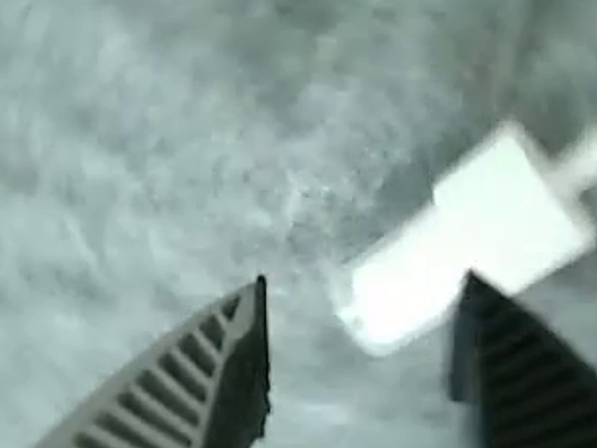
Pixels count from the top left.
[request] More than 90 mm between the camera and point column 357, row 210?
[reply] Yes.
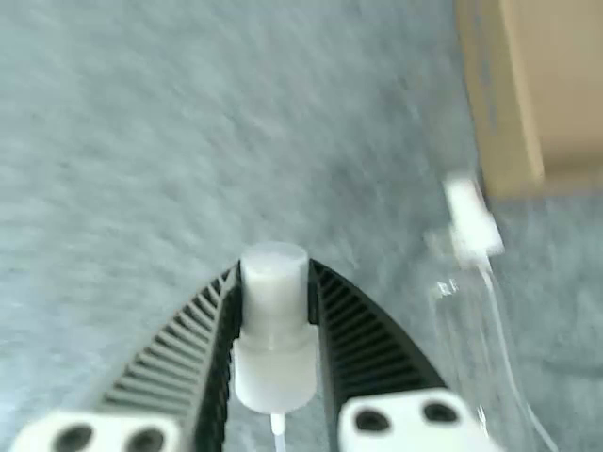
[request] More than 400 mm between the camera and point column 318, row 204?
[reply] No.
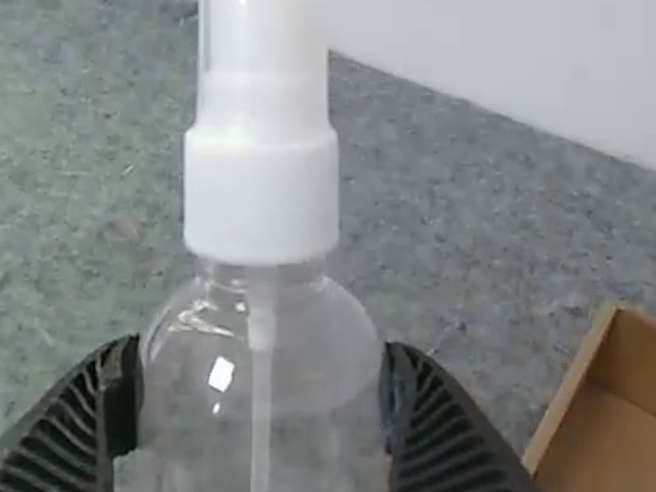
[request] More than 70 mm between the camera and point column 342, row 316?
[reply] Yes.
